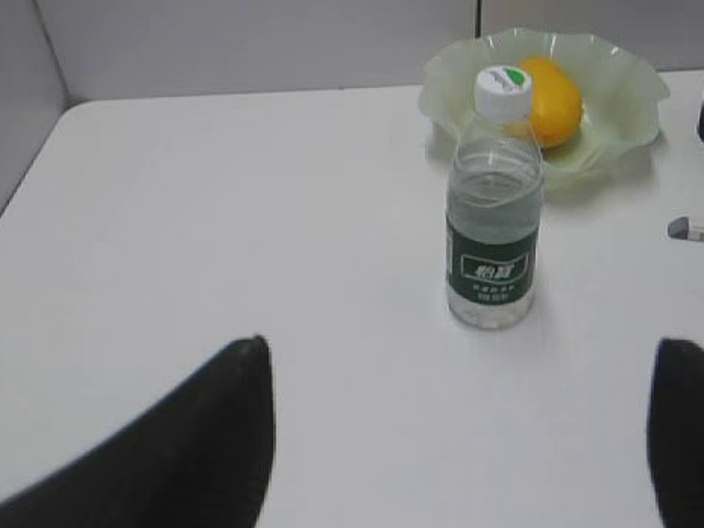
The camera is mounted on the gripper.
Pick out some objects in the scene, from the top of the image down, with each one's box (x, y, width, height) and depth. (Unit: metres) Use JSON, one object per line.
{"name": "pale green bowl", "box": [419, 27, 250, 160], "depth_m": 0.667}
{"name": "orange fruit", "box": [519, 56, 64, 91], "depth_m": 0.616}
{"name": "clear water bottle", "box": [446, 67, 97, 262], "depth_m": 0.432}

